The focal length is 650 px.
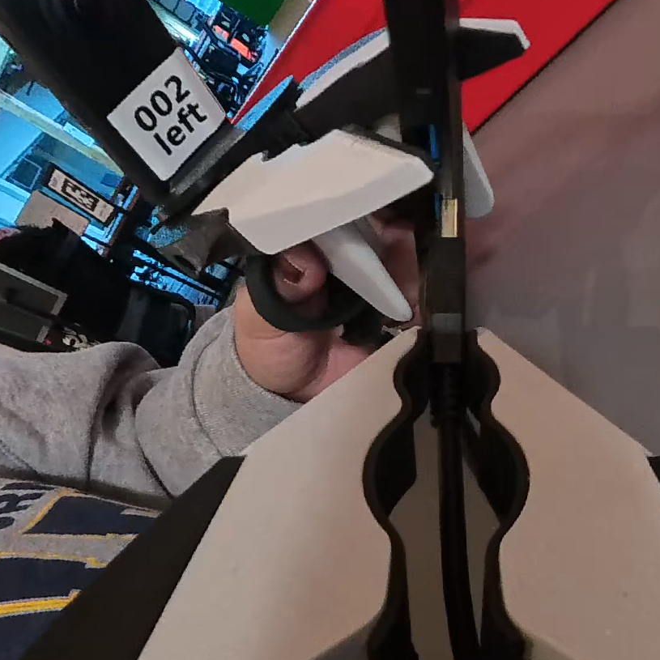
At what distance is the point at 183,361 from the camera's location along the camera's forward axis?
1.255 ft

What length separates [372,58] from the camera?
0.181 meters

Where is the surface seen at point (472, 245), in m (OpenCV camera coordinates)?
(0.070, -0.037, 0.299)

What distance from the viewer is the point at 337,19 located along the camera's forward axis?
308 millimetres

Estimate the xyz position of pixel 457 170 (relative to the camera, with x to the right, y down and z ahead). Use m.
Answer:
(0.031, -0.035, 0.146)

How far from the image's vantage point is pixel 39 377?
42.2cm

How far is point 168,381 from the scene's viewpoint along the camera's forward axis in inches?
15.75

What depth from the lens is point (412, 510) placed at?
0.795 feet

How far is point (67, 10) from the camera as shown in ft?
0.776

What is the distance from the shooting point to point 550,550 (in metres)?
0.074

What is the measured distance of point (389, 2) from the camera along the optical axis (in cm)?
11.7
